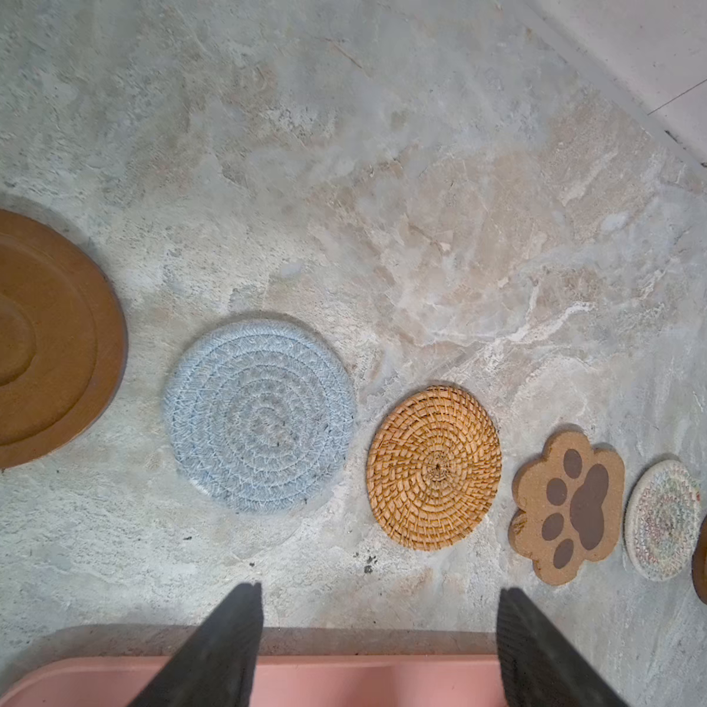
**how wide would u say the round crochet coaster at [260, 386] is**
Roughly 10 cm

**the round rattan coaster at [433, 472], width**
Roughly 10 cm

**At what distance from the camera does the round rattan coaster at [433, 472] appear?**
Roughly 27 cm

